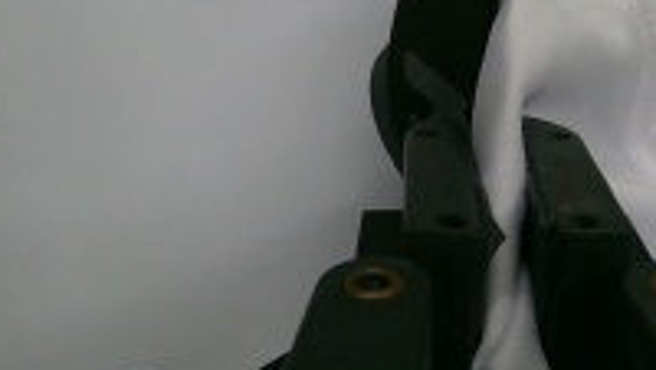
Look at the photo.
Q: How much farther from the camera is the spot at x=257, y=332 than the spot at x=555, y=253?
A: 2.7 inches
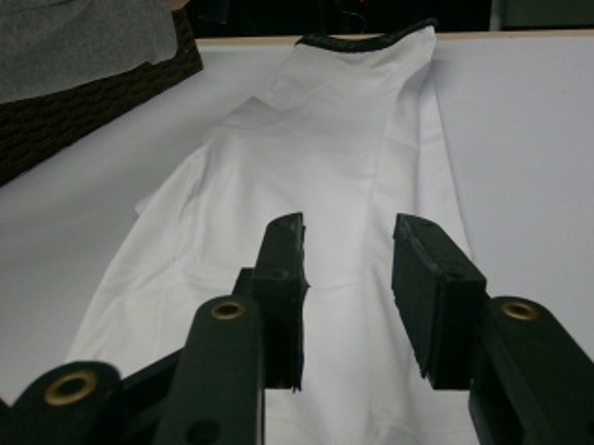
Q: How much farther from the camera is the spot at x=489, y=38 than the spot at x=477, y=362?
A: 15.4 inches
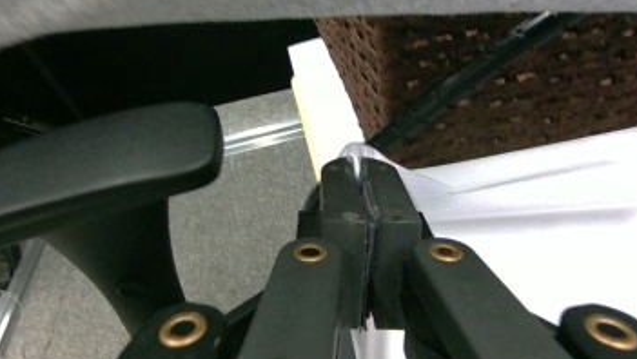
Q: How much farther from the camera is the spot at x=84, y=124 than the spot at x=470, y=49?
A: 5.5 inches
